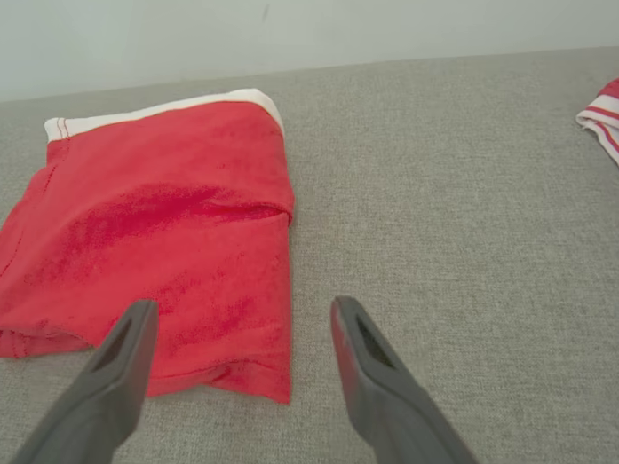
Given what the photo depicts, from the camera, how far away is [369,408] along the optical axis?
0.079 metres

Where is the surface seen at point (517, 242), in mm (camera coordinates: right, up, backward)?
(106, -6, -237)

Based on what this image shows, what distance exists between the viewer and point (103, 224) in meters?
0.215

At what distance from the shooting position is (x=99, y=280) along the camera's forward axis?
0.200m

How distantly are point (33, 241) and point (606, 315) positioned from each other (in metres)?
0.280

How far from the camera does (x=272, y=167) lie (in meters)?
0.245

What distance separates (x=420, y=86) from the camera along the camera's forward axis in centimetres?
36.8

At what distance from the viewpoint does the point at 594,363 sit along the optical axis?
0.623 feet

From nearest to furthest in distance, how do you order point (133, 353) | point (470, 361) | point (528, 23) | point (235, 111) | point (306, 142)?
point (133, 353) < point (470, 361) < point (235, 111) < point (306, 142) < point (528, 23)

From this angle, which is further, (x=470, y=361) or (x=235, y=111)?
(x=235, y=111)

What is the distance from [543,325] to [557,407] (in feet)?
0.127

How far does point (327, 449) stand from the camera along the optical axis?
171 millimetres

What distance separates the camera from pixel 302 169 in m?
0.294

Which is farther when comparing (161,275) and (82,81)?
(82,81)

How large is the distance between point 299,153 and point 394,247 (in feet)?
0.346

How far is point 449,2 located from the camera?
0.530 metres

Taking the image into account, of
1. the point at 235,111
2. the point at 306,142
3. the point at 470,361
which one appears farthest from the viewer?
the point at 306,142

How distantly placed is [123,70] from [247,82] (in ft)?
0.892

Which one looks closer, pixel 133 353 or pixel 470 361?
pixel 133 353

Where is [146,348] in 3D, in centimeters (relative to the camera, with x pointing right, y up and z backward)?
(-3.8, -2.6, -9.4)

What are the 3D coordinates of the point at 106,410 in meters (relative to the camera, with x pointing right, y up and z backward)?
(-0.037, -0.032, -0.072)

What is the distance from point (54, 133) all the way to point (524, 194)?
0.290 metres

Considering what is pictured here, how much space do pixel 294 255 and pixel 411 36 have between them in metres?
0.413
